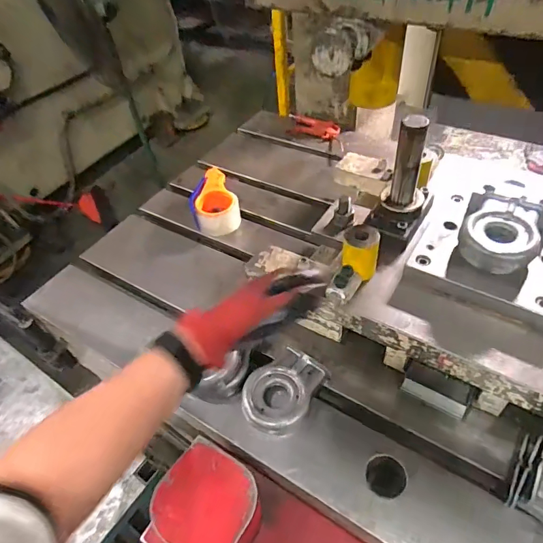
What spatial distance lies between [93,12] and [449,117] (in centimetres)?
240.7

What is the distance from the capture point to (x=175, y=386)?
396 mm

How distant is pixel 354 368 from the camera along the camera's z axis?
0.657 meters

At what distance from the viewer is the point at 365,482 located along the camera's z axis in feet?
1.819

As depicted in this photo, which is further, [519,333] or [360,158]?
[360,158]

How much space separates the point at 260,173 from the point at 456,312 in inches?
24.37

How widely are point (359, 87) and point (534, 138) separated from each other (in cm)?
17.2

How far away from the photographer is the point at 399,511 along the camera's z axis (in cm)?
53.4

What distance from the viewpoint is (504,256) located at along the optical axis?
578 mm

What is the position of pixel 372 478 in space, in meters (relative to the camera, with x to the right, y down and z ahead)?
(0.133, 0.271, 0.554)

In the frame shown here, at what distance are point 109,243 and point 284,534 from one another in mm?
630

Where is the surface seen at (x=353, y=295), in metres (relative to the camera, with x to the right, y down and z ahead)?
(0.118, 0.034, 0.611)

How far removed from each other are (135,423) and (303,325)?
363mm

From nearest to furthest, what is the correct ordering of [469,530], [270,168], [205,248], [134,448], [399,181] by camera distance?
1. [134,448]
2. [469,530]
3. [399,181]
4. [205,248]
5. [270,168]

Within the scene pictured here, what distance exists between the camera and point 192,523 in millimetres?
523

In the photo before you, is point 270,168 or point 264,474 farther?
point 270,168

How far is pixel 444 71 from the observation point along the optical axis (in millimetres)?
413

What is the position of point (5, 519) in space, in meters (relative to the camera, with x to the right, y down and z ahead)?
(-0.167, 0.156, 0.266)

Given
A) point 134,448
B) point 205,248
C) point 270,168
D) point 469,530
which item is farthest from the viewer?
point 270,168

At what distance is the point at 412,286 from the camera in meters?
0.656

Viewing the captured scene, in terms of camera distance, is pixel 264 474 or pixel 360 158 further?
pixel 360 158

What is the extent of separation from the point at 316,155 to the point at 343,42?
727mm

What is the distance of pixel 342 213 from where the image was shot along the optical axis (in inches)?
29.48
